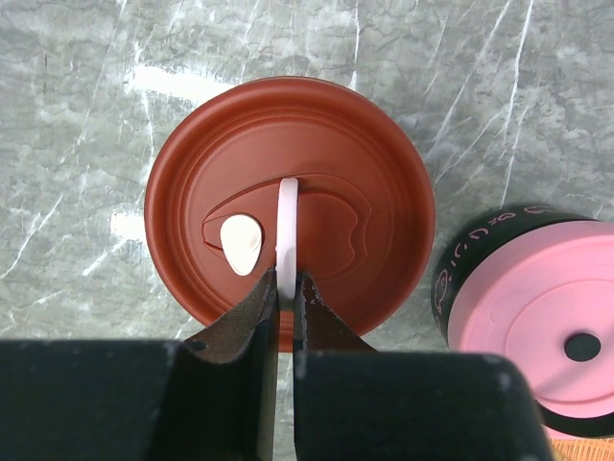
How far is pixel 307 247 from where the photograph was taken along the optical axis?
14.5cm

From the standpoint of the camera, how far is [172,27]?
218mm

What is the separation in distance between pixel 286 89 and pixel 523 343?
17.1cm

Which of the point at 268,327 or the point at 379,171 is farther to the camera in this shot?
the point at 379,171

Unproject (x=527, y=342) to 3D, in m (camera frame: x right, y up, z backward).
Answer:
(0.114, -0.056, -0.191)

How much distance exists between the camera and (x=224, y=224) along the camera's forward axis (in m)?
0.145

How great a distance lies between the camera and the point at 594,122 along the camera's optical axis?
0.757 ft

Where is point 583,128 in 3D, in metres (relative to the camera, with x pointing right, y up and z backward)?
(0.174, 0.065, -0.232)

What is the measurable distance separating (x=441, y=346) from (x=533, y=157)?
145 mm

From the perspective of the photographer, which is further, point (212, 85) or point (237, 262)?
point (212, 85)

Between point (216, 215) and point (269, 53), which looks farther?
point (269, 53)

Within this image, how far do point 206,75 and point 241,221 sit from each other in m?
0.127

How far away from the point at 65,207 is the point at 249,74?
0.152 m

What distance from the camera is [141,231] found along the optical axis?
25.5cm

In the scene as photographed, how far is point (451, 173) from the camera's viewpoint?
0.241m

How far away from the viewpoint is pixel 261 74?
0.739ft

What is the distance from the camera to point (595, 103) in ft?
0.747

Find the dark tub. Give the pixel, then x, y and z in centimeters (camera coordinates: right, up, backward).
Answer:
(451, 279), at (8.6, -2.7, -22.1)
